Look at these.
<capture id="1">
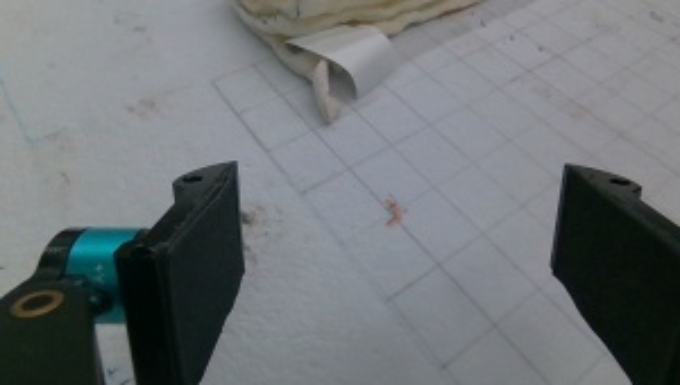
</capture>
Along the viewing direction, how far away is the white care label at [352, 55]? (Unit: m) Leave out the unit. 0.196
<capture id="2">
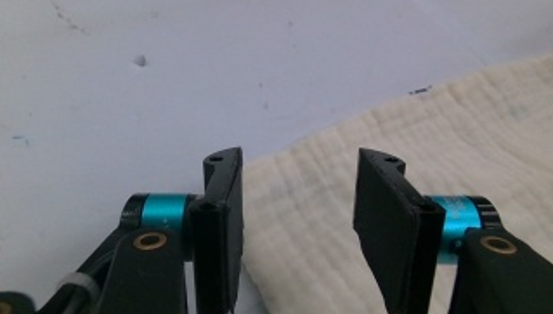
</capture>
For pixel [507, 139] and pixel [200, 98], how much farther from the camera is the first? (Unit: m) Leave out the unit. 0.035
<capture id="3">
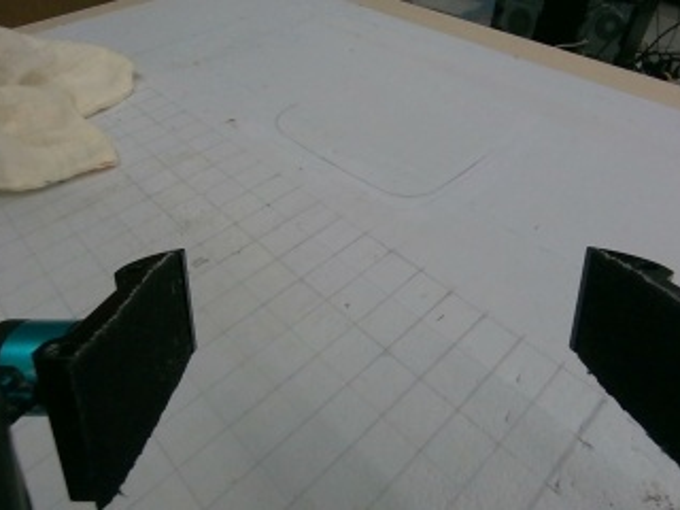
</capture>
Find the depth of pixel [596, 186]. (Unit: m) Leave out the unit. 0.285
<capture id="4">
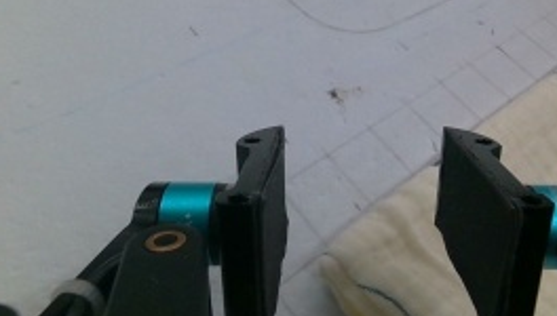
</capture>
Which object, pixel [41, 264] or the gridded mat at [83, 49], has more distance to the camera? gridded mat at [83, 49]
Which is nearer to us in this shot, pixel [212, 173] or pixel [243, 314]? pixel [243, 314]
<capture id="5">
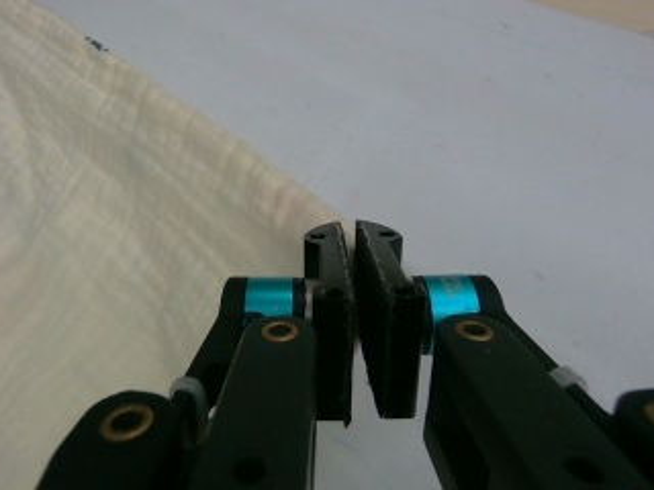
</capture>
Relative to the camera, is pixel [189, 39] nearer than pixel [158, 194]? Nope.
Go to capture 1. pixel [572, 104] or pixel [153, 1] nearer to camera pixel [572, 104]
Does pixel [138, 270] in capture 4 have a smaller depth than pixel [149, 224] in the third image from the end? Yep.
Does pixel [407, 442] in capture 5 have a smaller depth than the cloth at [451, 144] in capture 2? Yep.
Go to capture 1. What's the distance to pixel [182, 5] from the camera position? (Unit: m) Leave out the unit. 0.241
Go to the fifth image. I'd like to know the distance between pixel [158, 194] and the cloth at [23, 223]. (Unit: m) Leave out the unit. 0.068
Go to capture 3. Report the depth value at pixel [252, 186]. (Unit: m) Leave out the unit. 0.290
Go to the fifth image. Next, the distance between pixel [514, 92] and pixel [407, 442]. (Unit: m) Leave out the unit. 0.143
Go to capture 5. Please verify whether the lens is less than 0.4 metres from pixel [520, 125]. Yep.
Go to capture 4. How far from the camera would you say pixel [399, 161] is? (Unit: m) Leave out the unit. 0.150
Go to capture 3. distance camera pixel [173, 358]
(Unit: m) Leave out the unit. 0.092
